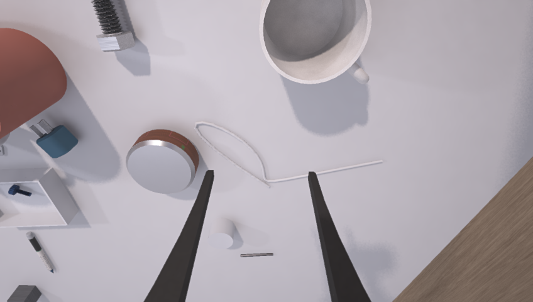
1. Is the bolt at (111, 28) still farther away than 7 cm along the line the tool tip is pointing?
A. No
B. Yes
B.
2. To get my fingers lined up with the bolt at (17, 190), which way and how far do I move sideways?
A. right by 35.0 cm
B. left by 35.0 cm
B.
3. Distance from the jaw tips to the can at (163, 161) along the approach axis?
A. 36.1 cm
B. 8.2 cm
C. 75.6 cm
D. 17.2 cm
D.
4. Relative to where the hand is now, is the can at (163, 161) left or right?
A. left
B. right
A.
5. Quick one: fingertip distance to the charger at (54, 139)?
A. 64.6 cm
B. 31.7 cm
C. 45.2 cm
B.
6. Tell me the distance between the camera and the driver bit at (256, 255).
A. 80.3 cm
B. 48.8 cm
B.
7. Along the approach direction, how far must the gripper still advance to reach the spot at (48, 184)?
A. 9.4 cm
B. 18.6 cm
B.
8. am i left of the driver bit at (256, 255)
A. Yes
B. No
B.
